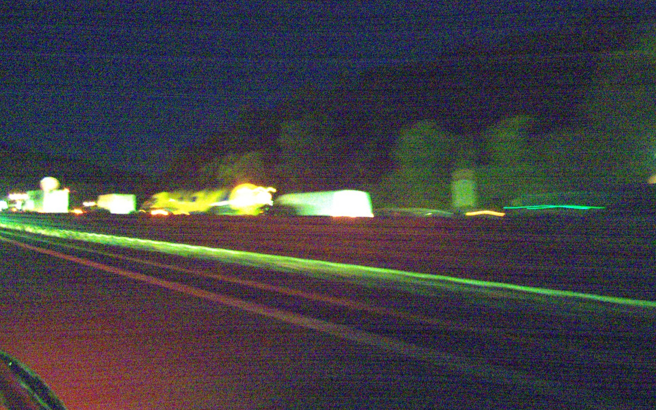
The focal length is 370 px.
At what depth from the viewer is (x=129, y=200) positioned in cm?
4518

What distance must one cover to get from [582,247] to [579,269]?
9.9 inches

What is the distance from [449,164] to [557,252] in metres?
28.6

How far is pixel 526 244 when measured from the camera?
4.38m

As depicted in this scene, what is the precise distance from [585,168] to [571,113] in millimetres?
40547

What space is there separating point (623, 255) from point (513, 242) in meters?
1.03

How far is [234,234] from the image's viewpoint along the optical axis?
7.94m

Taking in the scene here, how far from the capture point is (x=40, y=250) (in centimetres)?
1379

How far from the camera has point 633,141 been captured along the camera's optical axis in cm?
2261

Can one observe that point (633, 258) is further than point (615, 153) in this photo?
No

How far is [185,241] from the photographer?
946 cm

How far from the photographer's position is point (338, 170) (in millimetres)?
71140

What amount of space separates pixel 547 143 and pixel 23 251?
30.9m

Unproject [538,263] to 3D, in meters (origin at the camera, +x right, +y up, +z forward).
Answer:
(2.41, -0.65, 4.26)

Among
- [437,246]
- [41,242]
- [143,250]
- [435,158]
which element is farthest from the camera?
[435,158]

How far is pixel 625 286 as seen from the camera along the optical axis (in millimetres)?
3728

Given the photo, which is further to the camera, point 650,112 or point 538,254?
point 650,112

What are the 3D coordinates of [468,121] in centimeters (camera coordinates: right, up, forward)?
(2384, 1381, 6266)

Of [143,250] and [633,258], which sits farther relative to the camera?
[143,250]

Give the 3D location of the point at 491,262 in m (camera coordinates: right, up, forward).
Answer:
(2.00, -0.68, 4.56)

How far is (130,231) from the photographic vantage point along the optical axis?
38.0ft

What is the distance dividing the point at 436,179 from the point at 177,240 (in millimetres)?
26513

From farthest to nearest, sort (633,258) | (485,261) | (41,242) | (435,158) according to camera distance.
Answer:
(435,158) > (41,242) > (485,261) > (633,258)
